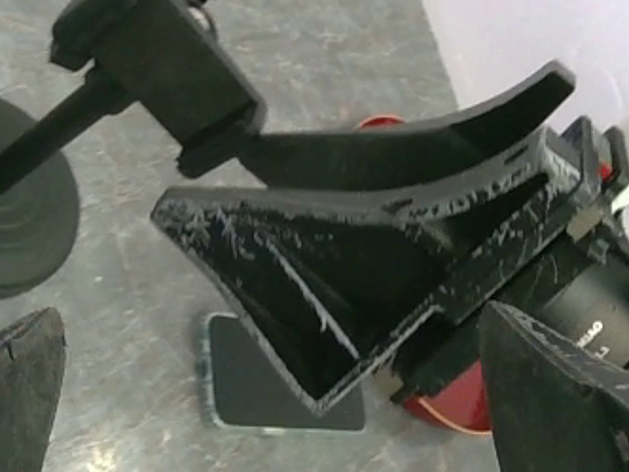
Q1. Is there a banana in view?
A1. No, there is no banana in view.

Q2. Give me the fingertip distance to the phone near (247, 383). Answer in a sentence.
A2. The phone near (247, 383) sits 0.327 m from the gripper's fingertips.

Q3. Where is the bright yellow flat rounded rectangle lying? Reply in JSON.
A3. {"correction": "The flat rounded rectangle is dark with a pale edge, not bright yellow.", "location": "on the grey surface, near the bottom centre of the photo"}

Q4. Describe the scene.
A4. A scuffed black gripper-like mechanism fills the middle and right of the view, above a grey, marbled surface. Dark finger tips show at the lower left and lower right, and a round dark base with a rod is at the left. Parts of red objects peek out from behind the mechanism, and a pale area fills the upper right corner.

